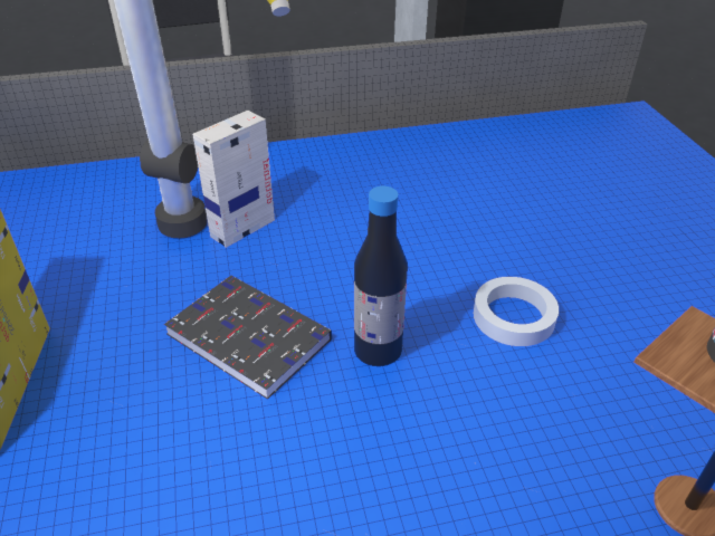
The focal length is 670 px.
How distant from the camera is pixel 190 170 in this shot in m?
0.959

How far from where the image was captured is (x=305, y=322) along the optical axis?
2.783 feet

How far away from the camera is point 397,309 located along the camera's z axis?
2.505 ft

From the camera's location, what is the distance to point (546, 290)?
2.908ft

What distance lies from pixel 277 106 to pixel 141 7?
0.484m

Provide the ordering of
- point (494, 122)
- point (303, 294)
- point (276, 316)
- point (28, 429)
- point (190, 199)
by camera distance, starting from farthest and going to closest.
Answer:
point (494, 122), point (190, 199), point (303, 294), point (276, 316), point (28, 429)

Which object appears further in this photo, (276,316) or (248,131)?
(248,131)

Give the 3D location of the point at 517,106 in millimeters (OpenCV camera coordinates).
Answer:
(332, -334, 1390)

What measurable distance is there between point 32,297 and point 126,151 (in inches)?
20.08

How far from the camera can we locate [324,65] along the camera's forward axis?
1237mm

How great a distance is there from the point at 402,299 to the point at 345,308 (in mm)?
147

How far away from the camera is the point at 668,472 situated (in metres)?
0.705

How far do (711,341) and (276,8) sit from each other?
2.849 ft

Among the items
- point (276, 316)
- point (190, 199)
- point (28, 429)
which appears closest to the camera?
point (28, 429)

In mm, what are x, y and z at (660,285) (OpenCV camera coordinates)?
(421, 24, 932)

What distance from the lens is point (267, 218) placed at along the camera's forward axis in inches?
40.49

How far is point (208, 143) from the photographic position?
2.891 feet

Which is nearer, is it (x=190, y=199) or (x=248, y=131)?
(x=248, y=131)

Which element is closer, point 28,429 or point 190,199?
point 28,429

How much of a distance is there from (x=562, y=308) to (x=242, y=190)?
1.549ft

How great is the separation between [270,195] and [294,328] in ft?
0.845

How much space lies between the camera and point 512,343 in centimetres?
84.1

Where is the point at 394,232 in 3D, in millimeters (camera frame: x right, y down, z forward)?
(40, -37, 712)
